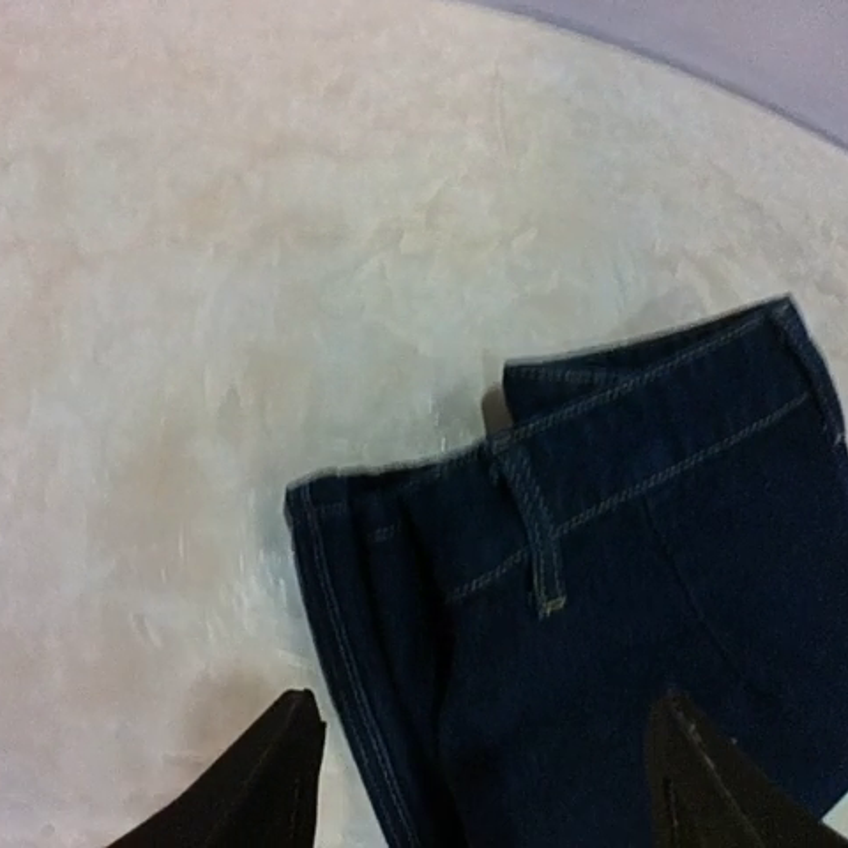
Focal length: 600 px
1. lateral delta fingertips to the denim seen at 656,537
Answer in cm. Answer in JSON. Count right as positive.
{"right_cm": 6.2}
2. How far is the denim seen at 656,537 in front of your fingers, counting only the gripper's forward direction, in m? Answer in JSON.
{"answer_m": 0.108}
